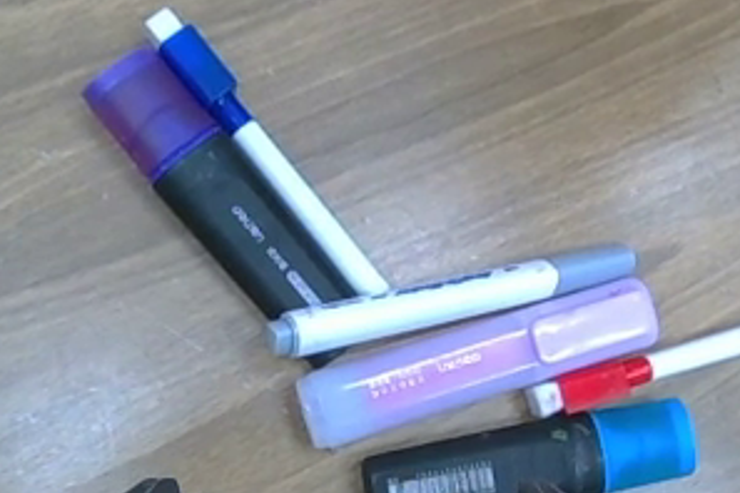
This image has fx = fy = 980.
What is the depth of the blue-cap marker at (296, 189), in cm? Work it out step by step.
Actual size: about 10.6 cm
Edge pixels: (155, 13), (379, 293)
Apparent size = sqrt((379 - 155)^2 + (293 - 13)^2) = 359 px
Distance from the camera = focal length * actual size / apparent size = 980 * 10.6 / 359 = 28.9 cm
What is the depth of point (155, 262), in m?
0.296
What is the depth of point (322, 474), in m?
0.303
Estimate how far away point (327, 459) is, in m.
0.303
